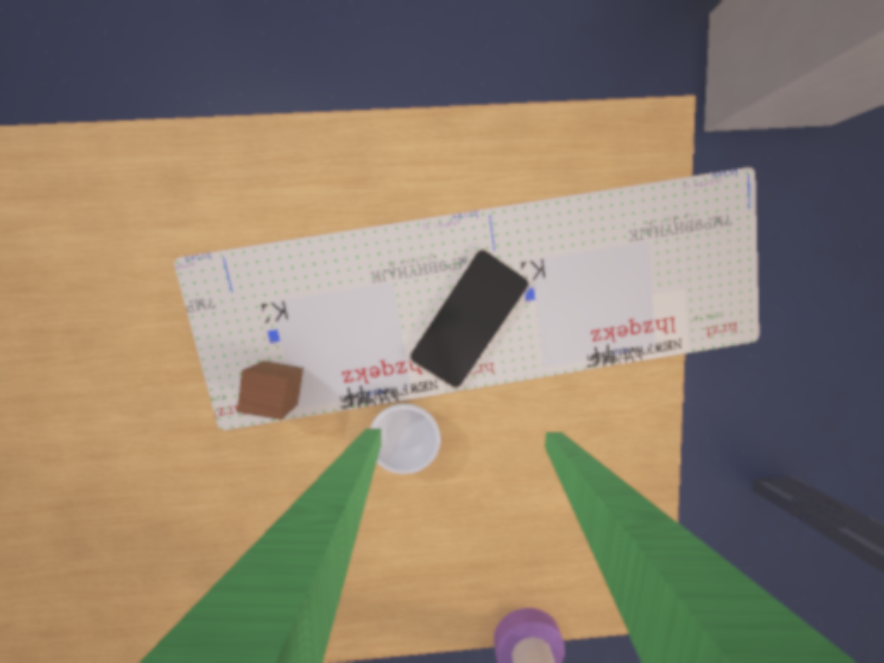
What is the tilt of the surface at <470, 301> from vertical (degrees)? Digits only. 90
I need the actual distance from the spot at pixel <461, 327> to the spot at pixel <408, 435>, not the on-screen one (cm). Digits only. 14.5
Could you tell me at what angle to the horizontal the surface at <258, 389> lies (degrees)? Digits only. 0
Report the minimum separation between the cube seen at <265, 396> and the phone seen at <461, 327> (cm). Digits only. 12.1
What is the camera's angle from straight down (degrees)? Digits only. 8
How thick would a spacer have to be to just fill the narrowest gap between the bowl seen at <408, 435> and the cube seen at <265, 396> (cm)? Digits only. 9.0
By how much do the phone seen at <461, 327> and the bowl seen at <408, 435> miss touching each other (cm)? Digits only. 3.7
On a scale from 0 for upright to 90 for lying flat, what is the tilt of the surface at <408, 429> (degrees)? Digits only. 90
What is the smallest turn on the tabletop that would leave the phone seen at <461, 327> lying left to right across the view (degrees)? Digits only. 57
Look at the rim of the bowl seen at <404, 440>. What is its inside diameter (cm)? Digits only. 7.3
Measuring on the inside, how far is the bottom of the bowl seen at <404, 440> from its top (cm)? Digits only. 2.4
